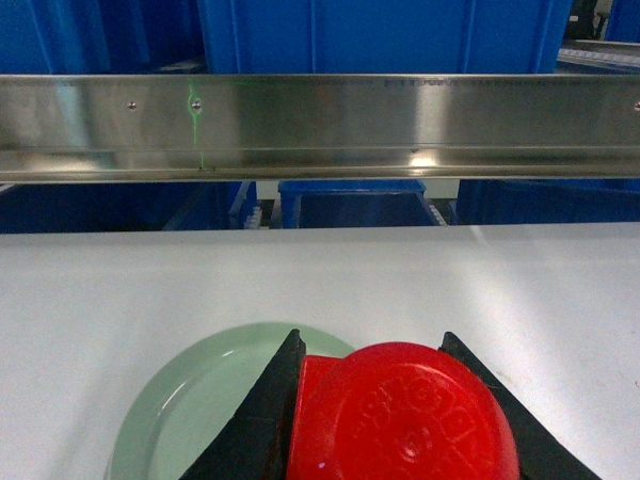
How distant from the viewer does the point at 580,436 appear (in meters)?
0.288

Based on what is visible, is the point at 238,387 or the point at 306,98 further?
the point at 306,98

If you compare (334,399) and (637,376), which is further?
(637,376)

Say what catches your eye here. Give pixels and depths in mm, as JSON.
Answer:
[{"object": "glossy red plastic brick", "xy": [399, 424], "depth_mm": 62}]

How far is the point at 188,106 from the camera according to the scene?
37.6 cm

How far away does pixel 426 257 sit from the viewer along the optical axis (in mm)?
449

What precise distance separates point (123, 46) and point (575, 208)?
2.341 ft

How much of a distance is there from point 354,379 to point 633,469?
1.017 ft

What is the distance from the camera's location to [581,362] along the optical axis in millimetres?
341

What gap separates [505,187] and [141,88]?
0.577m

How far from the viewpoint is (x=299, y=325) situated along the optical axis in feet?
1.142

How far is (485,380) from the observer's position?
0.240ft

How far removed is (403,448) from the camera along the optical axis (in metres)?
0.060

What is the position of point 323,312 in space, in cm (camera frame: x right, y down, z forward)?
(0.4, 6.5, 38.4)

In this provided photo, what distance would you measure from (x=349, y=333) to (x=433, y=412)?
30.5 cm

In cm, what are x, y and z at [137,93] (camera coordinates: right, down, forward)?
(-15.4, -12.4, 36.8)

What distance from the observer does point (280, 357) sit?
0.088m

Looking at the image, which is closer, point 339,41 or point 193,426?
point 193,426
